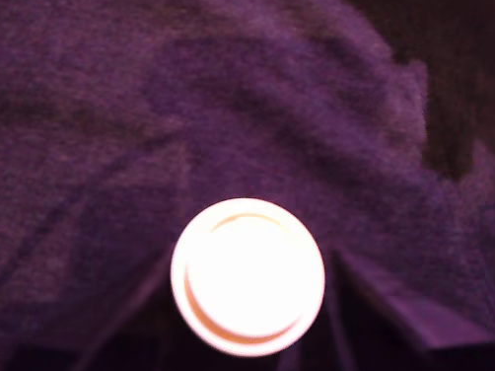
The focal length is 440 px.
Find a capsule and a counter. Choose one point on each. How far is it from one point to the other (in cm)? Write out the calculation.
Capsule: pixel (247, 276), depth: about 10.1 cm
Counter: pixel (115, 64), depth: about 16.4 cm
Offset across the image: about 7.7 cm
Depth offset = 16.4 - 10.1 = 6.3 cm
Straight-line distance = sqrt(offset across the image^2 + depth offset^2) = sqrt(7.7^2 + 6.3^2) = 9.9 cm
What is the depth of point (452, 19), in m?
0.195
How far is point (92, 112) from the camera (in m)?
0.157
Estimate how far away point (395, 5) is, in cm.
19.5
